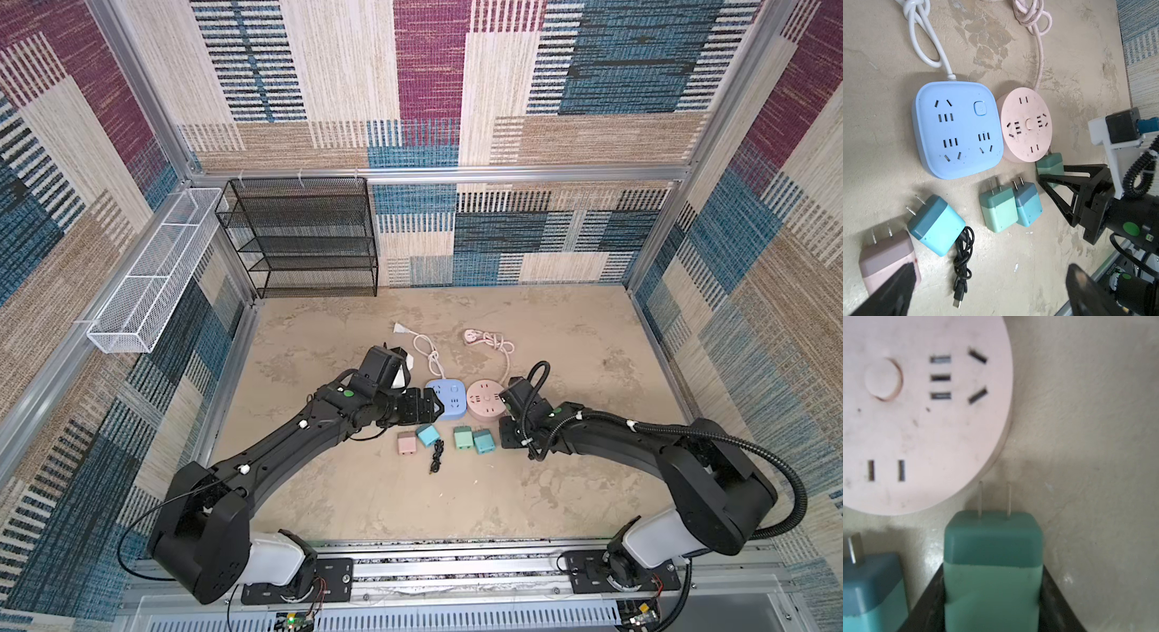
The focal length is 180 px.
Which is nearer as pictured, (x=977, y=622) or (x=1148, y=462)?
(x=977, y=622)

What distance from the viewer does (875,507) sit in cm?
7.2

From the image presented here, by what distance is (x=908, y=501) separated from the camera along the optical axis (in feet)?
0.233

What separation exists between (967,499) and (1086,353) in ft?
0.303

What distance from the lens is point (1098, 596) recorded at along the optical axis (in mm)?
100

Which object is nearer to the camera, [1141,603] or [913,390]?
[913,390]

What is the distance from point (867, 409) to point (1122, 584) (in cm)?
14.3

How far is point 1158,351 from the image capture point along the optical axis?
92 mm

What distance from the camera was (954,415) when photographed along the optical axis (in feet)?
0.223

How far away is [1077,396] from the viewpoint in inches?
3.70

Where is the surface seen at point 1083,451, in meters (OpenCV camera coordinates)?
(0.042, -0.011, 0.096)

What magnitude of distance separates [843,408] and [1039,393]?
87 millimetres

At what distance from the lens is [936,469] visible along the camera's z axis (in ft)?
0.229

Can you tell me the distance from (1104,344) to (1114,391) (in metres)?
0.022

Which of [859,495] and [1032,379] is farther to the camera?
[1032,379]

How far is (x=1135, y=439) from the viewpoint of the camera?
0.095 m

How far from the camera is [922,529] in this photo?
0.101 metres

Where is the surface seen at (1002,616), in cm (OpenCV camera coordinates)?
(0.0, 5.4, 7.5)

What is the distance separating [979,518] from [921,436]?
0.042 m

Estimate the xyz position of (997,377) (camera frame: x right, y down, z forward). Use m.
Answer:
(-0.001, -0.033, 0.067)

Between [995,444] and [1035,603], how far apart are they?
0.062m
